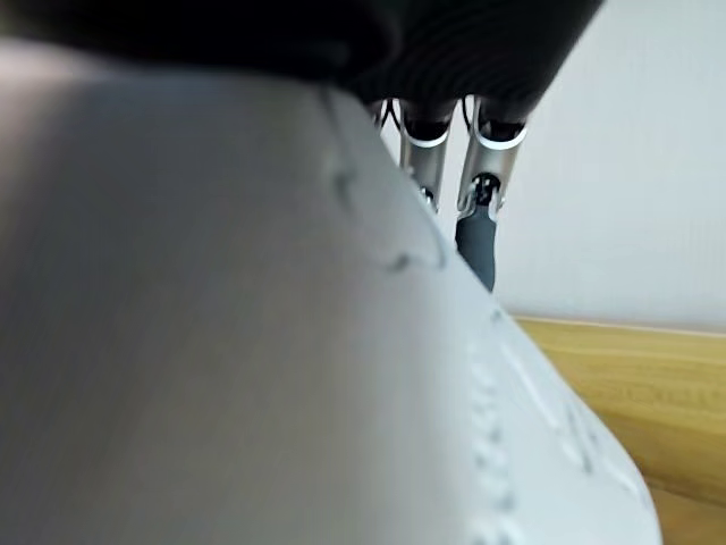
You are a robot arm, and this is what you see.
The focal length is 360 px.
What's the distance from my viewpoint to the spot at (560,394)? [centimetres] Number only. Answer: 8.1
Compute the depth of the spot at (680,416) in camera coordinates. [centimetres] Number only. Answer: 13.8
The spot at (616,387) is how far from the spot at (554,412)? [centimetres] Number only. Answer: 11.2
